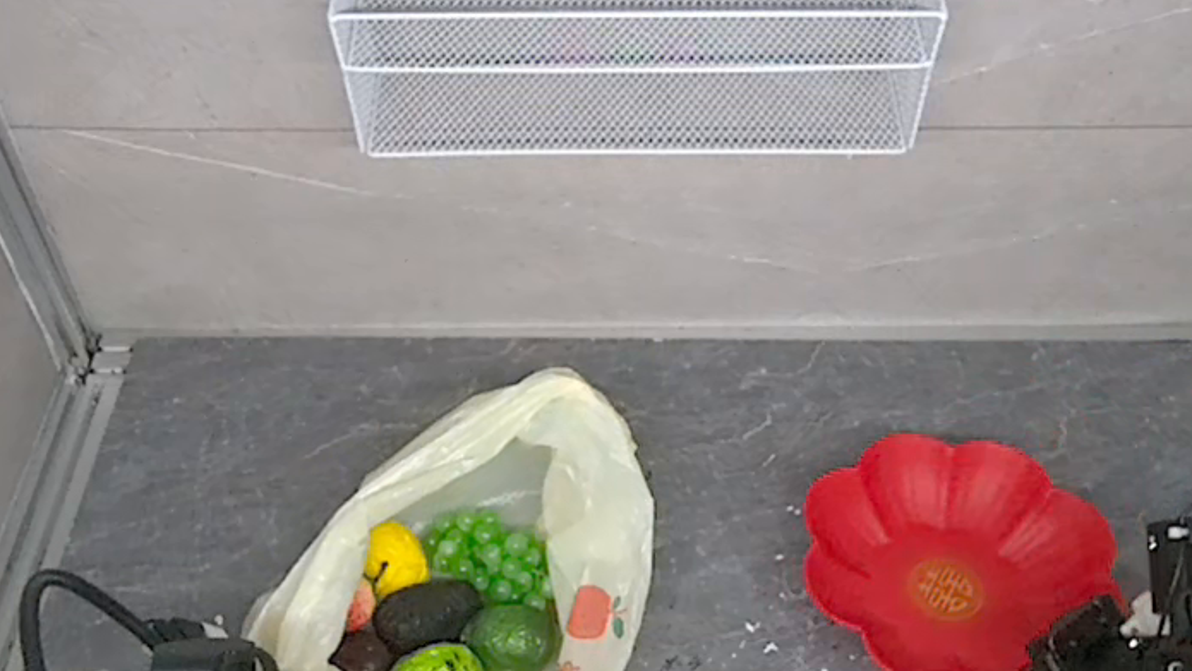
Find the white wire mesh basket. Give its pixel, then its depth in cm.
(469, 36), 91.8 cm
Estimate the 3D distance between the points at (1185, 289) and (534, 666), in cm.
76.2
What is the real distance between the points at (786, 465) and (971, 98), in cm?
35.2
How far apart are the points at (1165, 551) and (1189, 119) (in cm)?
48.6
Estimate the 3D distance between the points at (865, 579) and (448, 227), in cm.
49.7
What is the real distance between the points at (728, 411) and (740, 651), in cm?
26.2
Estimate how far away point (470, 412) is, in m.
0.96
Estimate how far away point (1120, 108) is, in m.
1.08
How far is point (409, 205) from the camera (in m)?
1.16
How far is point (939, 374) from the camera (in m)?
1.21
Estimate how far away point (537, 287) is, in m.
1.23
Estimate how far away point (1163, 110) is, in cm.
107.5
